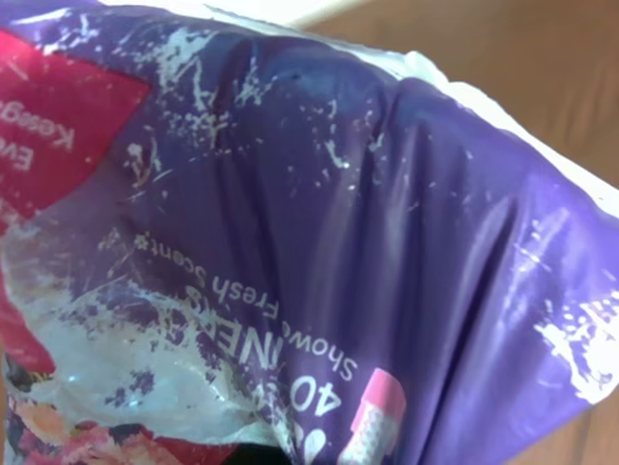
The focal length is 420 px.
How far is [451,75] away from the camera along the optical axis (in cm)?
51.4

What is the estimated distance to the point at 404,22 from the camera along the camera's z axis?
0.558m

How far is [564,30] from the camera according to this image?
1.849 ft

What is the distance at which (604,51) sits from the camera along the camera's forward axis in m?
0.548

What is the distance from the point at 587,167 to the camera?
454 mm

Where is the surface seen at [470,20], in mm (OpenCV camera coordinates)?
(225, -298, 566)

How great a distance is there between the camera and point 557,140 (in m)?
0.471

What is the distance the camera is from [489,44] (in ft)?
1.783

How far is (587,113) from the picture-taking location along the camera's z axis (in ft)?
1.613

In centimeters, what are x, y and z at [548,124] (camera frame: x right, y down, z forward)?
(28.9, -13.0, 48.1)

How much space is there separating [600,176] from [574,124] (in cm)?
7.7

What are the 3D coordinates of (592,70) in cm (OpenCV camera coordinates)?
(38.1, -21.8, 52.8)

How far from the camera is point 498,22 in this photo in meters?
0.566
